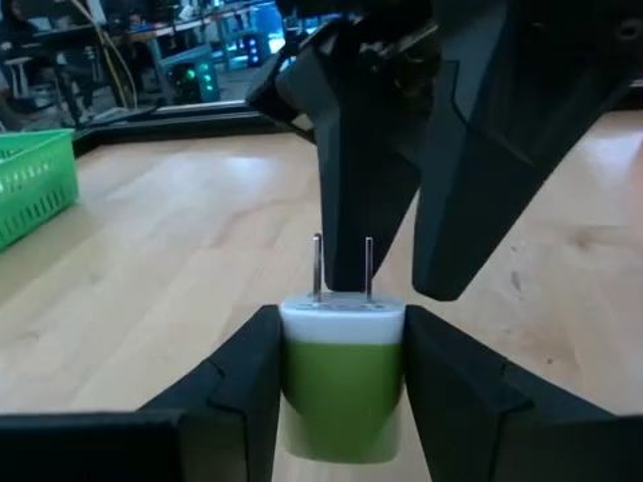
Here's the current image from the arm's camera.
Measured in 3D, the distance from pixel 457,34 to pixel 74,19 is 433.5 cm.
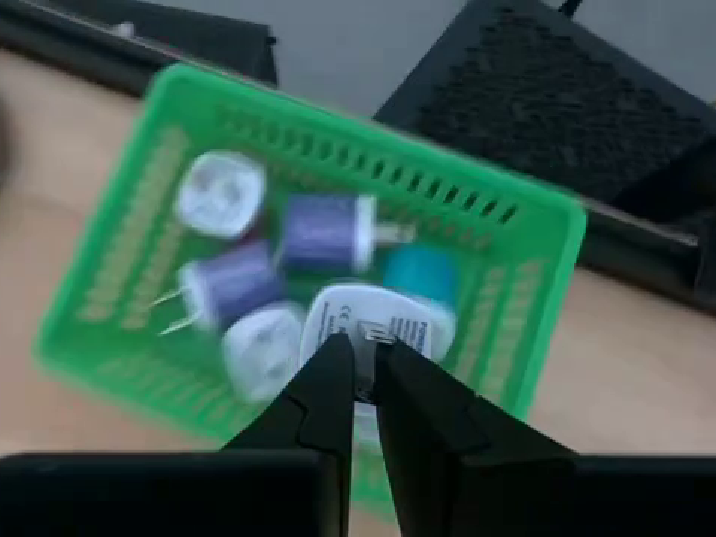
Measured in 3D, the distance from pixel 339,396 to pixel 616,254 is 17.5 cm.
